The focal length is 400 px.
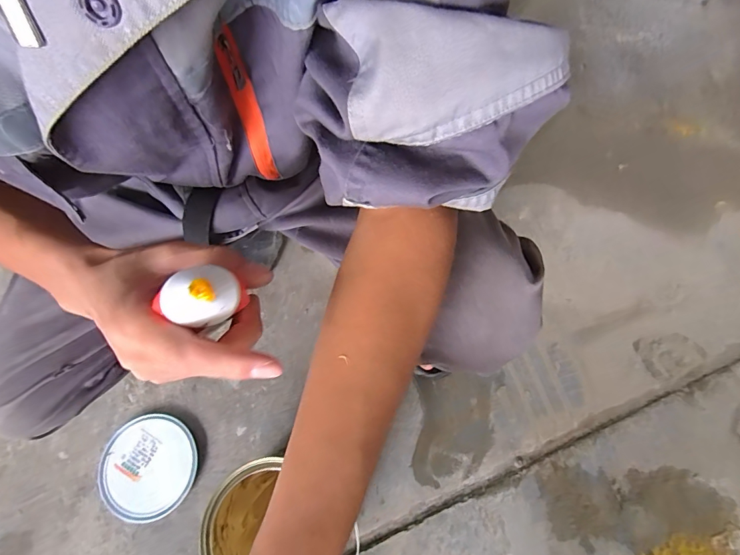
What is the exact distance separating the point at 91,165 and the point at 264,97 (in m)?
0.109

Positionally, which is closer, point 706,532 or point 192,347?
point 192,347

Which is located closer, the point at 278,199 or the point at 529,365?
the point at 278,199

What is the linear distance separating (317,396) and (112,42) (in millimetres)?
168

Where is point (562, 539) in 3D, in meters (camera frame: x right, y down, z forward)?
(0.269, 0.367, 0.564)

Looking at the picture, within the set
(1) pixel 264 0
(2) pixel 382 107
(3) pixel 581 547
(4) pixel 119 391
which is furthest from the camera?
(4) pixel 119 391

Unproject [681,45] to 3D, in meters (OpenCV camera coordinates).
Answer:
(0.703, -0.525, 0.910)

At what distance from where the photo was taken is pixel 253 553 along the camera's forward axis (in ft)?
0.583

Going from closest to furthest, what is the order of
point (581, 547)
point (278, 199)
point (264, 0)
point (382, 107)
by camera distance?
point (382, 107) → point (264, 0) → point (278, 199) → point (581, 547)

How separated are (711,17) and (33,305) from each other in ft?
4.552

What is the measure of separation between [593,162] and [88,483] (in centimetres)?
104.1

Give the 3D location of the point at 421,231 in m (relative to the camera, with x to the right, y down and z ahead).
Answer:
(0.029, -0.026, 0.226)

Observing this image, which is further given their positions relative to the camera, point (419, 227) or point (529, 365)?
point (529, 365)

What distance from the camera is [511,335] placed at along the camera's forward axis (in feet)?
0.877

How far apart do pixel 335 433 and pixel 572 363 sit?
0.581 m

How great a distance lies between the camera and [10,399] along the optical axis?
1.275 feet

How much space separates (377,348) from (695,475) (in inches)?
25.68

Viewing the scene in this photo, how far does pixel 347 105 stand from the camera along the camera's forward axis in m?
0.175

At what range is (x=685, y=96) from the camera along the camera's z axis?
838 millimetres

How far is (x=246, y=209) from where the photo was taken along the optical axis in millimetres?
389

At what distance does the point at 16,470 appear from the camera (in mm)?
627

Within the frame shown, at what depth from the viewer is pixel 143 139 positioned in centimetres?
20.6

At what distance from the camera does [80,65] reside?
0.141 meters
